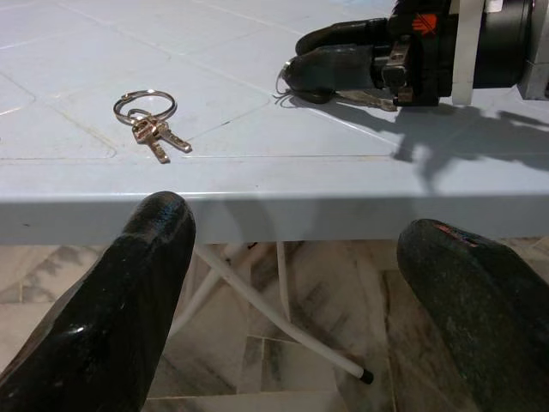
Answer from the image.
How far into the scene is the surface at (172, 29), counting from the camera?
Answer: 34.1cm
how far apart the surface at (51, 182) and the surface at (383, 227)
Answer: 18.6cm
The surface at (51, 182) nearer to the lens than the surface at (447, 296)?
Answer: no
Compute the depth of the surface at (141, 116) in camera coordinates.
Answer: 23.4cm
